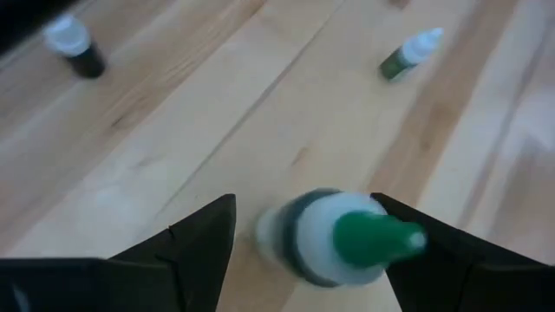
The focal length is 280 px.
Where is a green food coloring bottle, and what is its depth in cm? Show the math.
Pixel: (343, 238)
Endpoints: (341, 191), (341, 284)
Size in the image = 284 - 191 = 93 px
True size ~ 2.7 cm
Distance from the camera = focal length * true size / size in the image = 280 * 2.7 / 93 = 8.1 cm
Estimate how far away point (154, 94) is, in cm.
17.5
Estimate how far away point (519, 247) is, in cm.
21.2
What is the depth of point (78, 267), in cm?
3.5
